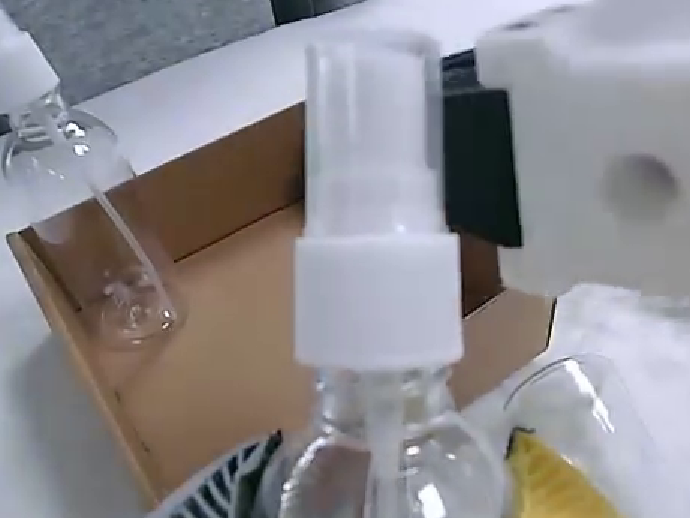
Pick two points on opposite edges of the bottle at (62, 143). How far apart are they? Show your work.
Real span ≈ 3.7 cm
Endpoints: (5, 172), (103, 123)
Span in the image = √((103 − 5)² + (172 − 123)²) = 110 px
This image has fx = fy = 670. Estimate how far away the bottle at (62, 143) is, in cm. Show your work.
Distance from the camera = focal length × real span ÷ span in the image = 670 × 3.7 ÷ 110 = 22.5 cm
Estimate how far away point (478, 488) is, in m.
0.11
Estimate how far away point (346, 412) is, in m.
0.10
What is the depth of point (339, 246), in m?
0.09
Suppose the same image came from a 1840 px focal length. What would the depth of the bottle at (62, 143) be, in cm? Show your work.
Distance from the camera = focal length × real span ÷ span in the image = 1840 × 3.7 ÷ 110 = 61.9 cm
